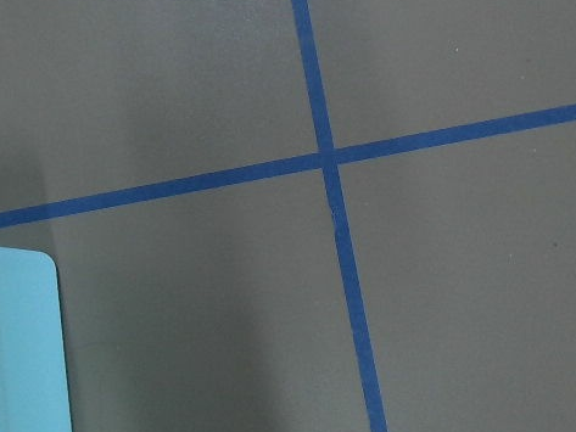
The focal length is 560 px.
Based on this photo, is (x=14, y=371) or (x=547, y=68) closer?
(x=14, y=371)

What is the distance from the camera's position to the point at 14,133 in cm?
37.3

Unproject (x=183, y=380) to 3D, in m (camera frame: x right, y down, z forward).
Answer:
(-0.068, 0.107, 0.367)

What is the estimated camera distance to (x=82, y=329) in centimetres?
36.8

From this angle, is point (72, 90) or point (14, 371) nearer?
point (14, 371)

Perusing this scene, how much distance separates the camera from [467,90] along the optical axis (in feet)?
1.218

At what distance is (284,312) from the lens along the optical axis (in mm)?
368

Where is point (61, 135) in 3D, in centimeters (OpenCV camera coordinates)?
(-15.4, -5.5, 37.2)

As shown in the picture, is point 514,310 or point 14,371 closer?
point 14,371

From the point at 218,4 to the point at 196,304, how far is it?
0.203 m

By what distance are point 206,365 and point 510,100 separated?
26.2 cm

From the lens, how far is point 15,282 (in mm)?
303

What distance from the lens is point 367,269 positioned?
14.49 inches

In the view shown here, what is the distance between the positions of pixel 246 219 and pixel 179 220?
45 millimetres

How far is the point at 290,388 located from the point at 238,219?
114mm

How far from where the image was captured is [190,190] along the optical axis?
371mm

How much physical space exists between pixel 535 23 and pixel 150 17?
25.6 cm

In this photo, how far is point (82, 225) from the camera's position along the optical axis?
0.370m

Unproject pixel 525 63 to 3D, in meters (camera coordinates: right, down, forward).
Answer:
(0.154, -0.099, 0.372)

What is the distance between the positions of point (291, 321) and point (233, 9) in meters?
0.213

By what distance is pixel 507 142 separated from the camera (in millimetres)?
370
